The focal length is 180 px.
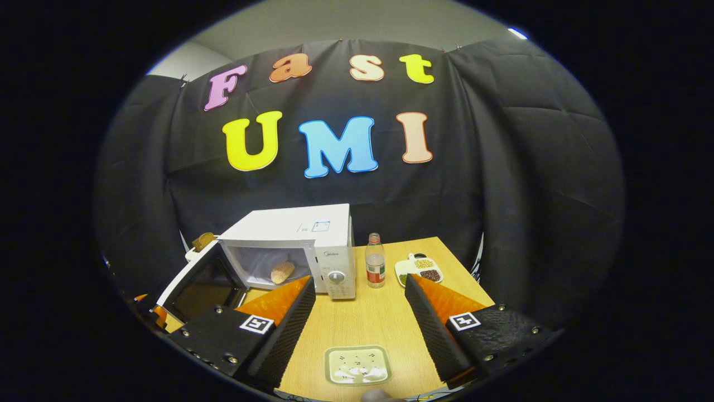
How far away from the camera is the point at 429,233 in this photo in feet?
3.026

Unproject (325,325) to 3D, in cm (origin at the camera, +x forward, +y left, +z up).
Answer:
(37.8, 9.2, -37.3)

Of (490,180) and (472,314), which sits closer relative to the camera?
(472,314)

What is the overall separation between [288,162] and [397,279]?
0.728 meters

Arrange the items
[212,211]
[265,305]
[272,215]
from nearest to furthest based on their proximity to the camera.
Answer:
[265,305], [272,215], [212,211]

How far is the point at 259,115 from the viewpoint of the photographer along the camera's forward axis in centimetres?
67.9

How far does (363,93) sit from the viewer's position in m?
0.717

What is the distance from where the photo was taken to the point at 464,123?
2.521 feet

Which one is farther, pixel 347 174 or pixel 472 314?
pixel 347 174

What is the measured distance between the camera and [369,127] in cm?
77.2

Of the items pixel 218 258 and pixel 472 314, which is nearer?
pixel 472 314

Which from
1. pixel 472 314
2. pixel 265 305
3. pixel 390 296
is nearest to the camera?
pixel 472 314

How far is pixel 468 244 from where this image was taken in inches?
35.97

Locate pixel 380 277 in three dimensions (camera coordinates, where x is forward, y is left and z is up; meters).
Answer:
(0.505, -0.065, -0.251)

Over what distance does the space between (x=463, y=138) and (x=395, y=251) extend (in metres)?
0.763

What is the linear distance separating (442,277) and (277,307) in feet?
1.856

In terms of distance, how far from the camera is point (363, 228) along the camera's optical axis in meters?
0.907

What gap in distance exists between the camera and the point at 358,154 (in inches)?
31.68

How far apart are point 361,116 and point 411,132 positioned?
0.264m

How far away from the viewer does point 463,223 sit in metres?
0.899

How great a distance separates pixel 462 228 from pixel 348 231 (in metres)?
0.762

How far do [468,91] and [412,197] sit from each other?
0.815 meters

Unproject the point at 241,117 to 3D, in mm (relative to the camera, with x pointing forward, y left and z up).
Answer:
(666, 603, 510)
